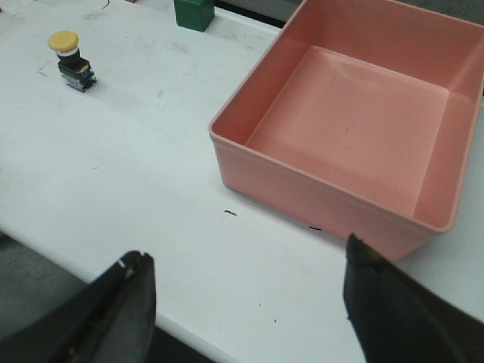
how far in front of the tool tip is the pink bin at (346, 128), along the approach
Give it in centimeters. Format: JSON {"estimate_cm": 39.3}
State whether the pink bin appears left or right of the gripper. Format: JSON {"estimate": "right"}
